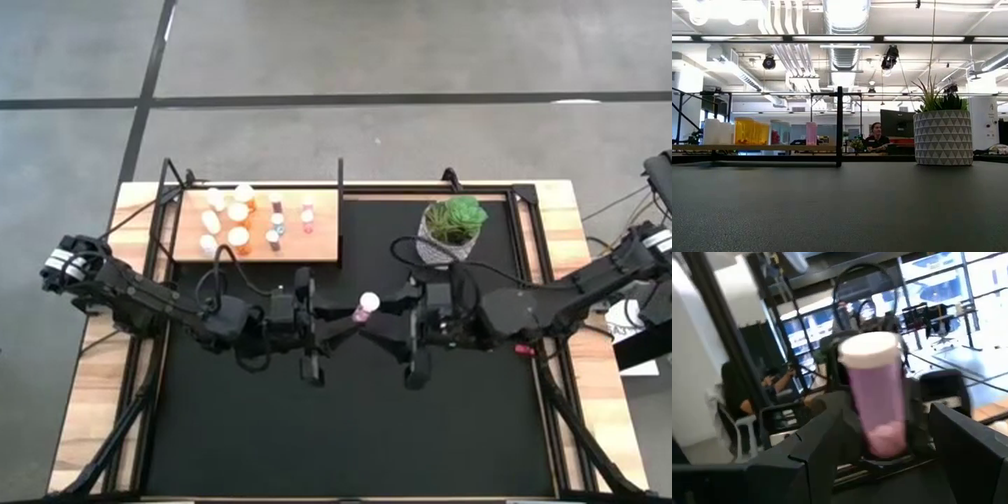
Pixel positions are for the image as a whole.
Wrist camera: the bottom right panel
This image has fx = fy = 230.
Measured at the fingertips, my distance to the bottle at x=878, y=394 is 1.4 cm.
